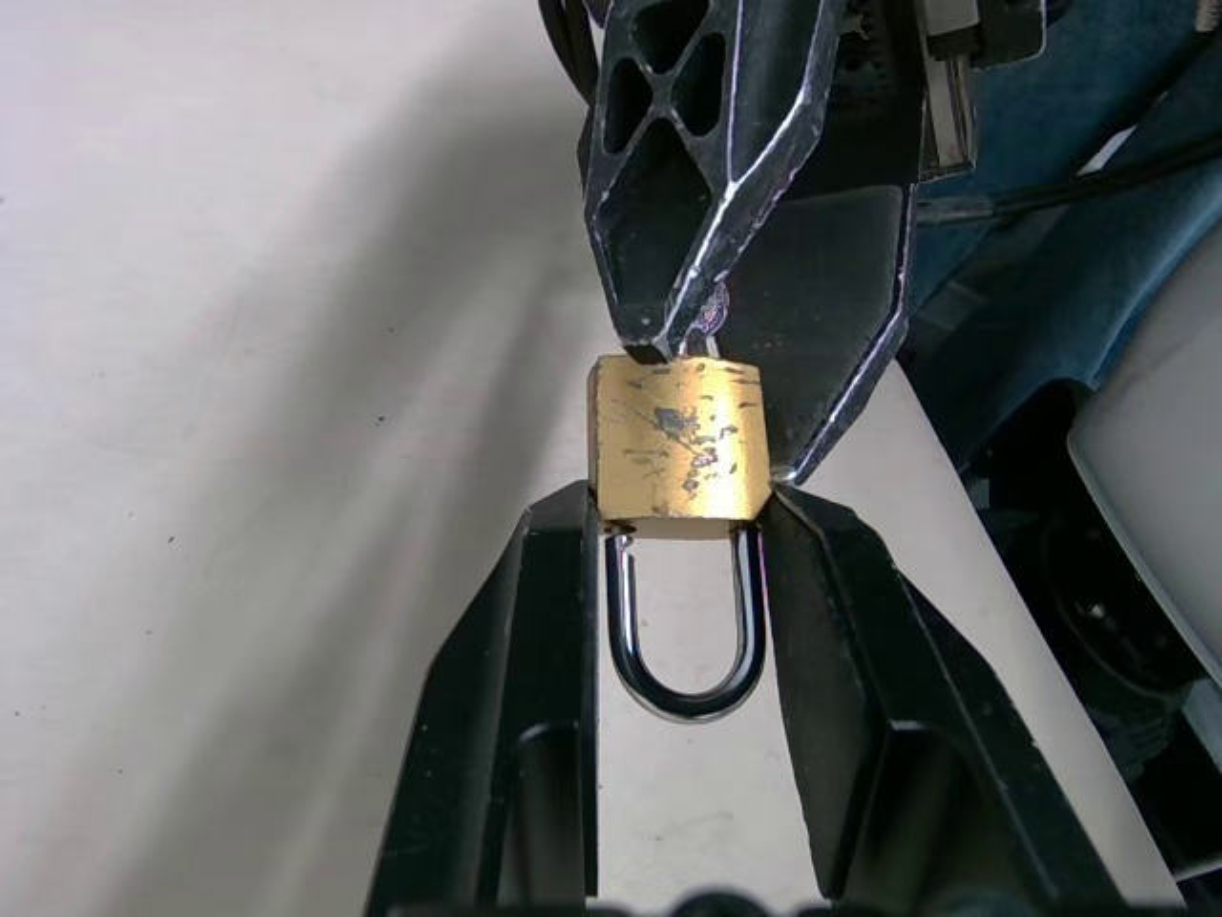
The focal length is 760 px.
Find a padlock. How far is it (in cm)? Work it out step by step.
Location: (676, 428)
Edges: (678, 360), (678, 719)
Apparent size = 719 - 360 = 359 px
Physical size ≈ 4.2 cm
Distance from the camera = focal length × physical size / apparent size = 760 × 4.2 / 359 = 8.9 cm
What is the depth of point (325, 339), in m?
0.20
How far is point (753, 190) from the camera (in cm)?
7.8
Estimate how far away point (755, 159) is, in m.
0.07
